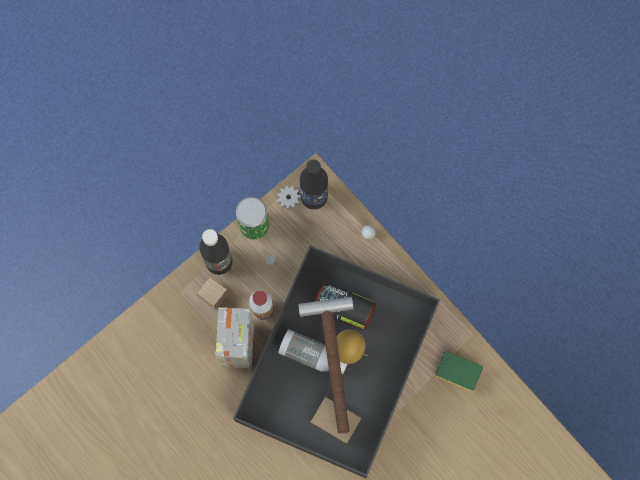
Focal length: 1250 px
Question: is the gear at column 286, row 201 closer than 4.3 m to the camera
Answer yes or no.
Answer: yes

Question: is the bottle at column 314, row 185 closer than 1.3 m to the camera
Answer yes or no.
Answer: no

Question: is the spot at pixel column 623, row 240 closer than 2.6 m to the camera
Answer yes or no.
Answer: no

